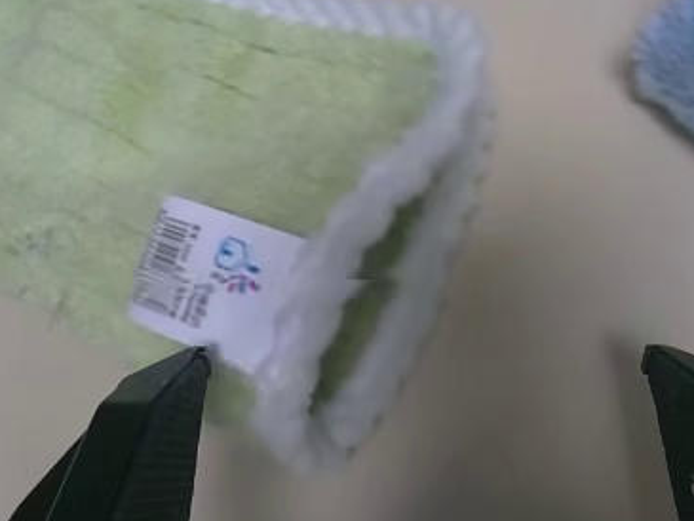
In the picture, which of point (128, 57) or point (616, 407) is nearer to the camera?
point (616, 407)

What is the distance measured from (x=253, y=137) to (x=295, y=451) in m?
0.075

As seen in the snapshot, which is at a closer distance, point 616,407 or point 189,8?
point 616,407

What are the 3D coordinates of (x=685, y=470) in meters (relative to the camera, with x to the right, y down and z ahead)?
(0.051, 0.031, 0.108)

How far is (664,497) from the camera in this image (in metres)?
0.134

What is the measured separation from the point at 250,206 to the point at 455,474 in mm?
74

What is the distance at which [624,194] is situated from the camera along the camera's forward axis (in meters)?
0.156

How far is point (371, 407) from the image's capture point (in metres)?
0.159

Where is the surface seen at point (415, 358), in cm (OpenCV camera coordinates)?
(1.5, 2.1, 16.1)

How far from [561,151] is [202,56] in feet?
0.313

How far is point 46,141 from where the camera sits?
21.6cm

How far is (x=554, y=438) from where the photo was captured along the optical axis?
14.5cm

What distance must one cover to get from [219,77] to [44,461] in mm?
107

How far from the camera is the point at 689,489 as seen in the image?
10.6 cm

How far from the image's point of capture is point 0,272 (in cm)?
21.3

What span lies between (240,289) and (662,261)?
0.279ft

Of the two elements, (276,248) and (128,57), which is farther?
(128,57)

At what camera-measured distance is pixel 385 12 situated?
167mm

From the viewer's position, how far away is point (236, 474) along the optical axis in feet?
0.550

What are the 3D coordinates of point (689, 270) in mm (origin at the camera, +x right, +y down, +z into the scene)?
(67, 2, 146)

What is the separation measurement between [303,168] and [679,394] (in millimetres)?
92
